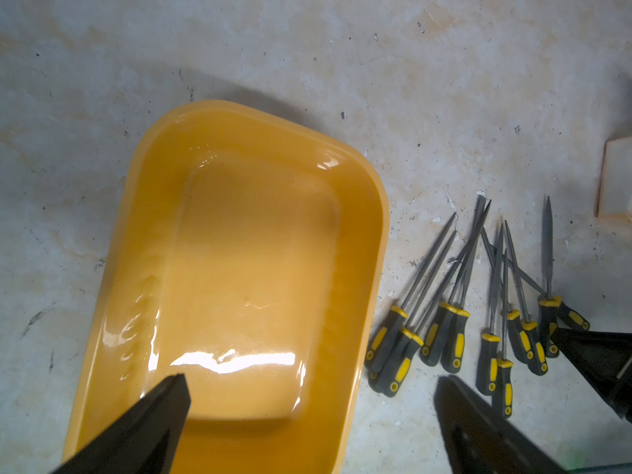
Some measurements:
> Can you tell if the spot at [230, 255] is more than 7 inches away from the camera?
A: No
B: Yes
B
> What is the distance between the camera and the spot at [207, 379]?
A: 14.2 inches
B: 8.6 inches
B
> Depth-wise, the spot at [441, 372] or the spot at [346, 355]: which comes first?
A: the spot at [346, 355]
B: the spot at [441, 372]
A
